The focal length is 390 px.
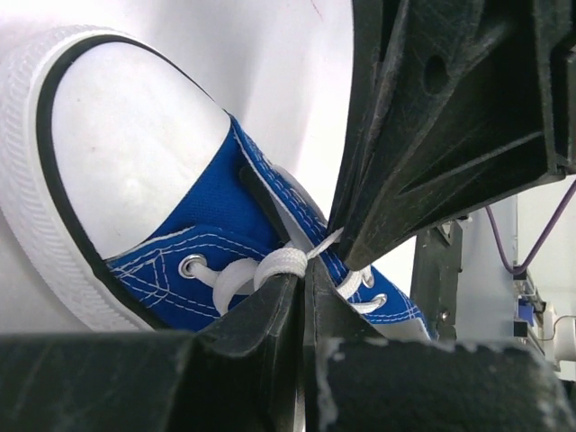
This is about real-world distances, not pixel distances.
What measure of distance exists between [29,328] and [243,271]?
6.8cm

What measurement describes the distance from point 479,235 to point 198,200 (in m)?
0.560

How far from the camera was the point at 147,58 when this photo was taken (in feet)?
0.410

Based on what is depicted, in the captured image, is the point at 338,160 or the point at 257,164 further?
the point at 338,160

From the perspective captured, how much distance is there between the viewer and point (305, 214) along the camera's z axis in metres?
0.150

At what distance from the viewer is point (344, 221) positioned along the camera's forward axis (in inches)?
5.71

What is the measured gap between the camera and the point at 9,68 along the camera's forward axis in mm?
107

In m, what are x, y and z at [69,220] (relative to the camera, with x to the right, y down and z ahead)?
(-0.059, 0.001, 0.110)

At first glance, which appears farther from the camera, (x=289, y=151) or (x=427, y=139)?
(x=289, y=151)

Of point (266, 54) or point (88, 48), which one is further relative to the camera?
point (266, 54)

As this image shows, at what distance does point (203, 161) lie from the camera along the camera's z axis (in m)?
0.133

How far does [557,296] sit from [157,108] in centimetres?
253.6

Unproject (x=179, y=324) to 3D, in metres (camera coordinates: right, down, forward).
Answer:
(-0.036, 0.037, 0.135)

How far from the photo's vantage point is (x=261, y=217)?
151 millimetres

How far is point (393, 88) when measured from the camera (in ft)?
0.364

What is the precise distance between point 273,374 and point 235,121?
0.342 feet

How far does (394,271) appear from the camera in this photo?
33.4 cm
